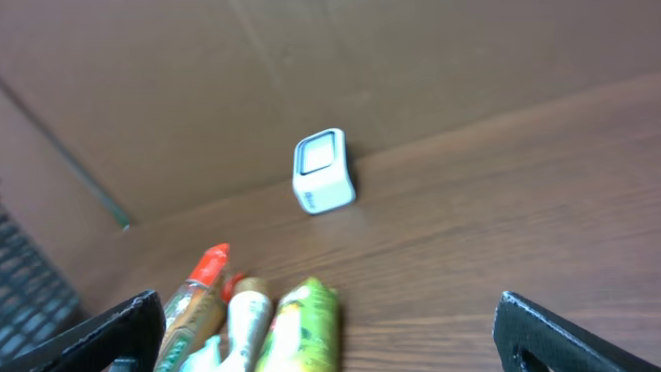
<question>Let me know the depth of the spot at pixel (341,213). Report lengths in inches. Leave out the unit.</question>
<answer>21.3</answer>
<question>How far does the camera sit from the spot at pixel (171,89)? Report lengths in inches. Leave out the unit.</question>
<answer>28.1</answer>
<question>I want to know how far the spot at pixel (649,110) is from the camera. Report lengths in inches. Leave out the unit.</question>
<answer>16.6</answer>
